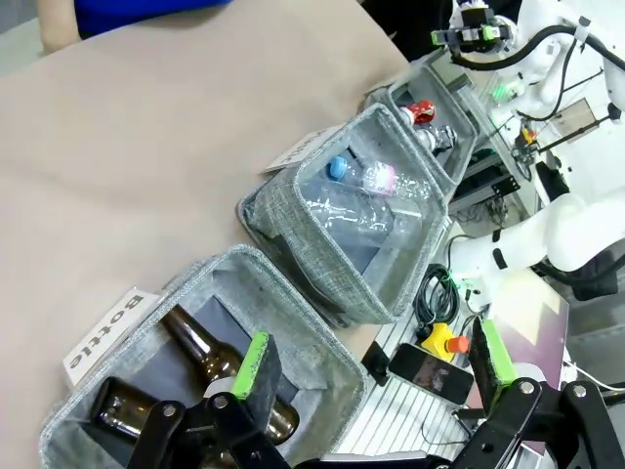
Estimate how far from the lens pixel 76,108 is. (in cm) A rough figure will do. 34 centimetres
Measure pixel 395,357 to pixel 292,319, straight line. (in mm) 319 millimetres
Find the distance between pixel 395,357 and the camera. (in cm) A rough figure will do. 62 centimetres
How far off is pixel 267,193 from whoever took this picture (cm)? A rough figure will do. 40 centimetres
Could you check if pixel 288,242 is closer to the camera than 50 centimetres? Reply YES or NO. YES
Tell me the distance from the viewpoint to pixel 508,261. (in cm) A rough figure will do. 78 centimetres
